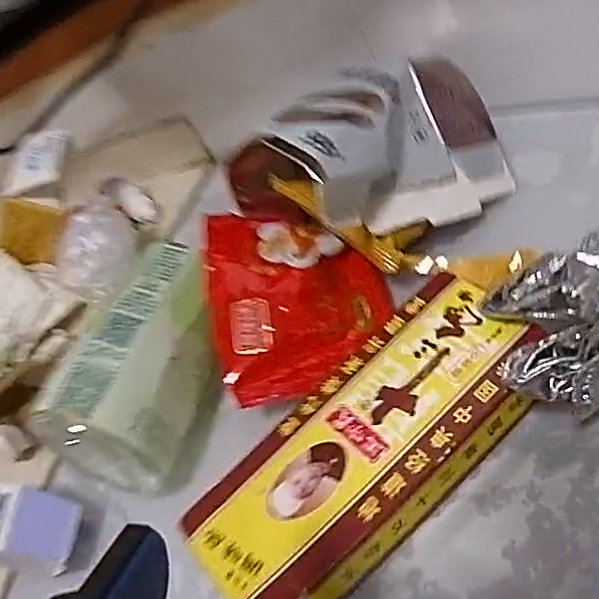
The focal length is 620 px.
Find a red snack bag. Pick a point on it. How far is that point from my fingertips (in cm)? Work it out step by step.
Where the fingertips would meet: at (391, 529), depth ≈ 12.9 cm
Red snack bag: at (295, 302), depth ≈ 25.8 cm
Forward = object depth - fingertip depth = 25.8 - 12.9 = 12.9 cm
Right of the fingertips ≈ -3.9 cm
Down from the fingertips ≈ -6.1 cm
Distance = √(forward² + right² + down²) = √(12.9² + (-3.9)² + (-6.1)²) = 14.8 cm
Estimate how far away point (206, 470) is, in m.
0.26
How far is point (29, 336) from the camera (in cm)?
34.6
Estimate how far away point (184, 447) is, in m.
0.27
